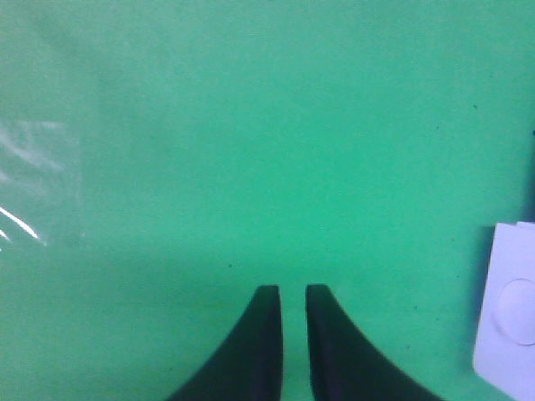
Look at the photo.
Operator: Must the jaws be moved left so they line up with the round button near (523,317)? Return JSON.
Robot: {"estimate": false}
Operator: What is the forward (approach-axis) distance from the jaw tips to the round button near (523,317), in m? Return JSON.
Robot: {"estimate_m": 0.091}
